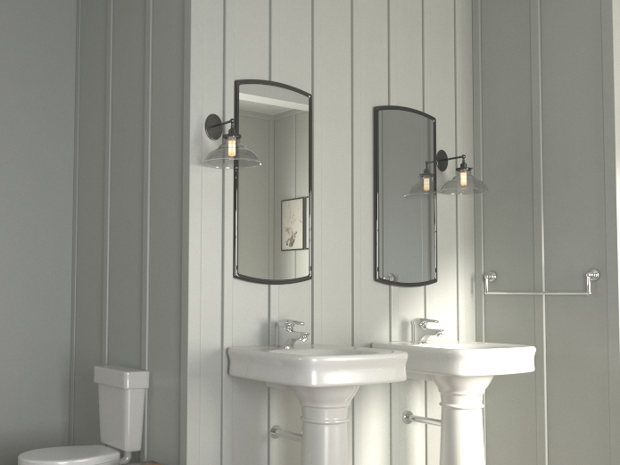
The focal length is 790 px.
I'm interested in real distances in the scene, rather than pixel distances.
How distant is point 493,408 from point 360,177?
4.59ft

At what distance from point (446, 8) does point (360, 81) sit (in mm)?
775

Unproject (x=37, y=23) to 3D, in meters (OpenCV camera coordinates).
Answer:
(-1.41, -1.09, 3.99)

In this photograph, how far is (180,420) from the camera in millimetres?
3114

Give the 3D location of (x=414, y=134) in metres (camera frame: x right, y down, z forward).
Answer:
(0.51, -0.48, 4.01)

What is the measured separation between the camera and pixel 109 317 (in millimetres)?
3674

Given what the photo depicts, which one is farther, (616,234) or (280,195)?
(616,234)

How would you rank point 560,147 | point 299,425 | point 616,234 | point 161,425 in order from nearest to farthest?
point 161,425
point 299,425
point 616,234
point 560,147

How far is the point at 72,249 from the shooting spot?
403 centimetres

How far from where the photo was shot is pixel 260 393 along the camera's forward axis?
3.33 m

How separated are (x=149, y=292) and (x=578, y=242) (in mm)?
2001

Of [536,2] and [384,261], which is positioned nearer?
[384,261]

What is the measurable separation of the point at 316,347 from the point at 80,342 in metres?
1.30

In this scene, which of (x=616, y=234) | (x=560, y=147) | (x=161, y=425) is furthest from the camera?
(x=560, y=147)

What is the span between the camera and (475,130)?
4.32 metres

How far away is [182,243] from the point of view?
125 inches

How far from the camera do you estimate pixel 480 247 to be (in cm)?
426

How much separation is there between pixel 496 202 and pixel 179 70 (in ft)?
6.01

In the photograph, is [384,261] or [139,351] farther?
[384,261]

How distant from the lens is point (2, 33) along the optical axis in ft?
12.7

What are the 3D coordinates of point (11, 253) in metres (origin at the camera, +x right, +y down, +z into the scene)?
(-1.50, 0.11, 3.82)

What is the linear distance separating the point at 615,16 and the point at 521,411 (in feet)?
6.22

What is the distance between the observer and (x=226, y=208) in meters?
3.26
